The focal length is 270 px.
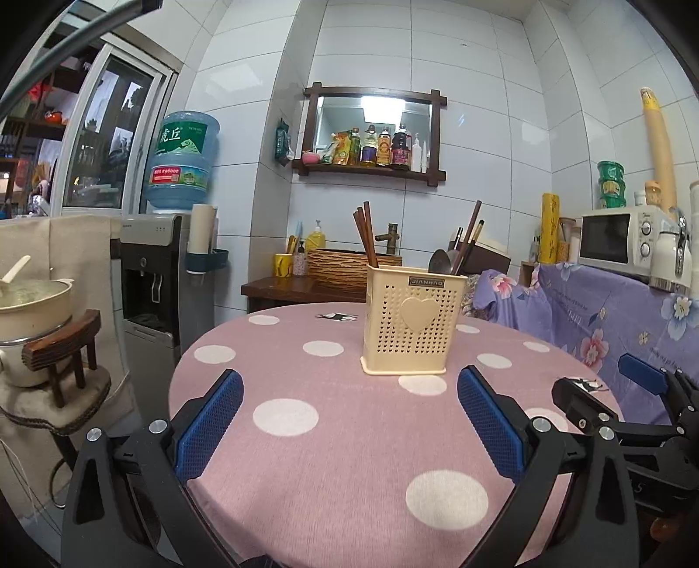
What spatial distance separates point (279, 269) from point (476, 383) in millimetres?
1174

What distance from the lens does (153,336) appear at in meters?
0.773

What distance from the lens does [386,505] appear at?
0.156 m

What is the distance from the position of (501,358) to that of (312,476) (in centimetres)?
42.1

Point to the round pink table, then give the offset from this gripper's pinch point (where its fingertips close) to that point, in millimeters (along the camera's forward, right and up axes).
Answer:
[349, 437], offset (110, 0, -109)

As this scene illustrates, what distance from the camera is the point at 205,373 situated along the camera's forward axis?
0.318 m

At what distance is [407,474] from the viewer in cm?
19.1

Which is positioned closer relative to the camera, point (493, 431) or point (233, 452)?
point (493, 431)

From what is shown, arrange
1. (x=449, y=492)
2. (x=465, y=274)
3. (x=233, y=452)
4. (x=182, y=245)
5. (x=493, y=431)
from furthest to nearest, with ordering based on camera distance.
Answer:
(x=465, y=274)
(x=182, y=245)
(x=233, y=452)
(x=449, y=492)
(x=493, y=431)

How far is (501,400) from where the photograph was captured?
3.11 inches

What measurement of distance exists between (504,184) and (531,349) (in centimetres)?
107.2

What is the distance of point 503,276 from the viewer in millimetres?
881

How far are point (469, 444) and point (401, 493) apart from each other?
0.101 m

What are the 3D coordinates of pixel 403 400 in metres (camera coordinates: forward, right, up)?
(0.312, 0.066, -0.134)

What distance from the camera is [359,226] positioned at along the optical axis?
0.375 metres

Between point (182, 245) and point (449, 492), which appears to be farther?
point (182, 245)

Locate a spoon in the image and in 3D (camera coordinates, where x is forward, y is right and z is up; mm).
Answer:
[439, 261], at (401, 139, 49)

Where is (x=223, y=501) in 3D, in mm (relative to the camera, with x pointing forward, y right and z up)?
(137, -94, -154)

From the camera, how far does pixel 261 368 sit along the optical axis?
36.4 cm

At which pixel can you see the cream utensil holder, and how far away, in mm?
(410, 323), 365 mm
